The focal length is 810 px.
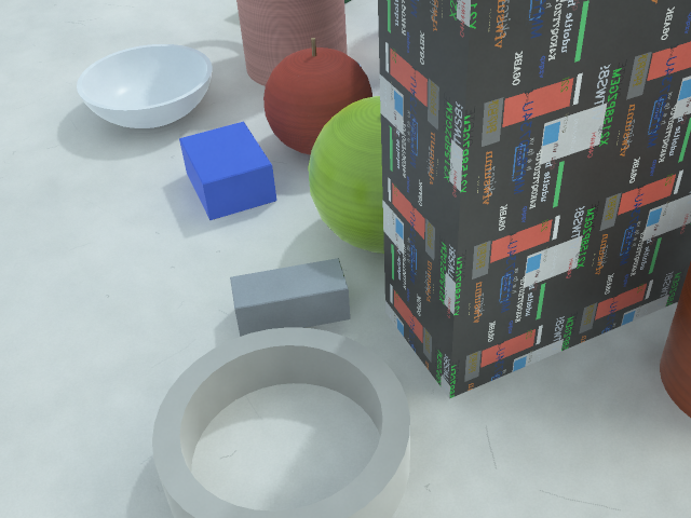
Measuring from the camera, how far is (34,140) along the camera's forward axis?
50.6 centimetres

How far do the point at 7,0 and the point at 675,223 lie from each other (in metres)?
0.577

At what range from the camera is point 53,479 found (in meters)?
0.317

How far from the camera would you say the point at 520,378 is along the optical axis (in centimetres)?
34.3

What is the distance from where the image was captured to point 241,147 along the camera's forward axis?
1.453 ft

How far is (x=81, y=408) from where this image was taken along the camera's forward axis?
343mm

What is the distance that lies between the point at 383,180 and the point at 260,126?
0.654 feet

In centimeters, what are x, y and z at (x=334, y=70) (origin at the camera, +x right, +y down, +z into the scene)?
(-0.6, -10.3, 44.1)

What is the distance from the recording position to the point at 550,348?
1.138ft

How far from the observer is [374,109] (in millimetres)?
374

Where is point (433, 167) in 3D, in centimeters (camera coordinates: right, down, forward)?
(3.0, -3.1, 27.9)

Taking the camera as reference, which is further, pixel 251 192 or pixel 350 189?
pixel 251 192

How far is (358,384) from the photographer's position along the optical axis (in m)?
0.327

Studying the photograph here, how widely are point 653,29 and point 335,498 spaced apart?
0.187 m

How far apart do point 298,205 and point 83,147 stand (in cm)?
15.2
